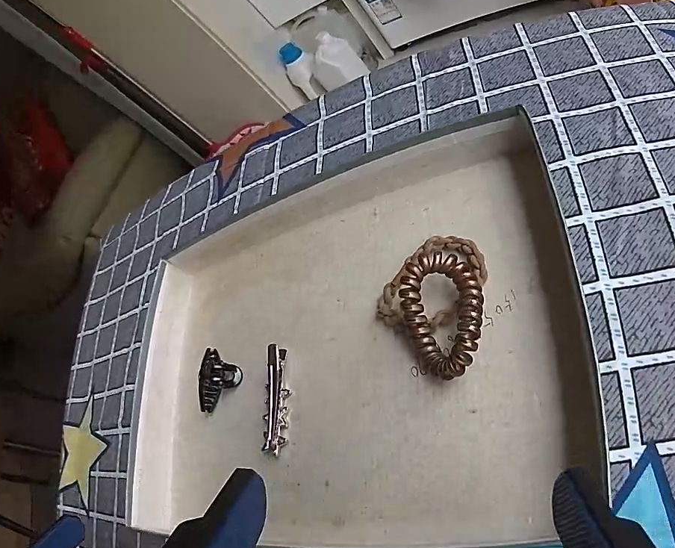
Question: From the viewpoint of this shot, is the spot at (653, 341) under 10 inches away? (yes/no)
Answer: yes

Question: Find which of the spot at (377, 446) and the spot at (294, 432) lies farther from the camera.
Answer: the spot at (294, 432)

Question: How far back from the lens is the silver spiked hair clip at (275, 398)?
Answer: 9.9 inches

Question: How much is the distance from the silver spiked hair clip at (275, 398) to the shallow cream tray at (346, 520)?
Answer: 3.2 inches

Question: Please compare the spot at (392, 30) and the shallow cream tray at (346, 520) and say which is nearer to the camera.
Answer: the shallow cream tray at (346, 520)

Question: The spot at (121, 89) — depth?
Answer: 42.9 inches

Question: Is the spot at (290, 458) farther from the camera than the spot at (354, 151)? (yes/no)
Answer: no

